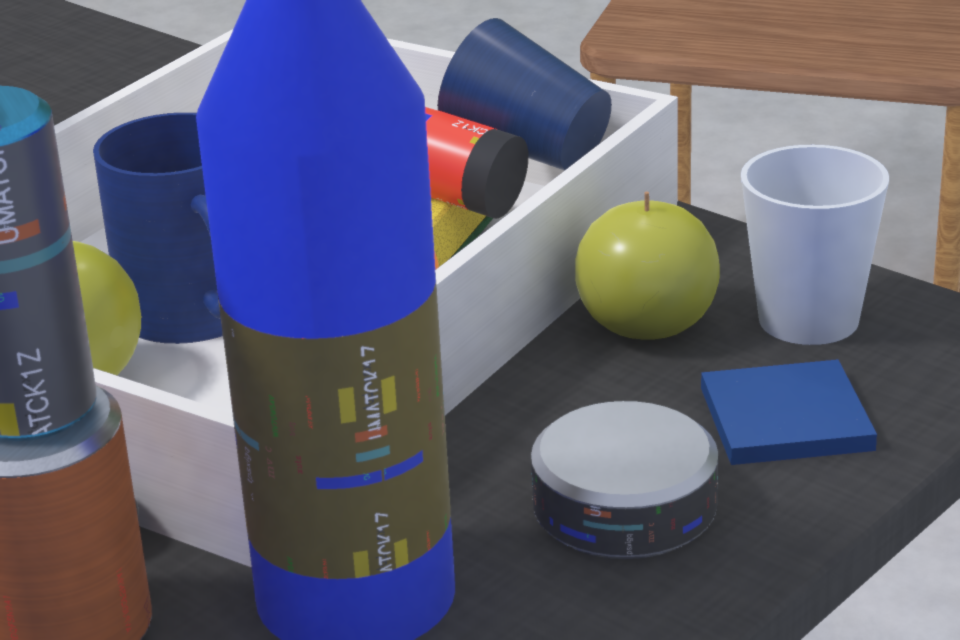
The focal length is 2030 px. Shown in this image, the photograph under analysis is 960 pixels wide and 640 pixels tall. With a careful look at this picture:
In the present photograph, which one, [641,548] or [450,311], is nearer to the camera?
[641,548]

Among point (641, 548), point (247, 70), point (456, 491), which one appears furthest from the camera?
point (456, 491)

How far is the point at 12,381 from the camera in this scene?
2.601 feet

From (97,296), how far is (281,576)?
22.2 centimetres

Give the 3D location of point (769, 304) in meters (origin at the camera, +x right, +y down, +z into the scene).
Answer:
(0.151, -0.008, 1.063)

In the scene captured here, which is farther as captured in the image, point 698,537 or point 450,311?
point 450,311

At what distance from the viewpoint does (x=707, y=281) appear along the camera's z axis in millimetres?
1046

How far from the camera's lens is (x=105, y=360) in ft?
3.330

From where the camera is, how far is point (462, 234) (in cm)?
115.5

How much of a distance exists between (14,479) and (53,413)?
30mm

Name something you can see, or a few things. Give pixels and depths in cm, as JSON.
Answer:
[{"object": "mug", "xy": [161, 224], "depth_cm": 105.3}, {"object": "tile", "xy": [787, 412], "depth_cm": 99.1}]

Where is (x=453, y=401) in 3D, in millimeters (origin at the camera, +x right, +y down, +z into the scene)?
(-13, 41, 1024)

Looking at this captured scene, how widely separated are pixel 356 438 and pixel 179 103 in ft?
1.620

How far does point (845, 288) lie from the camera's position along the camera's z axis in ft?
3.432

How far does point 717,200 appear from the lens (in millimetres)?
2879

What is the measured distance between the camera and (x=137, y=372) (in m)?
1.064

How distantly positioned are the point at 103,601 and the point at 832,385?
1.251 feet

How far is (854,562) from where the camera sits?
916mm
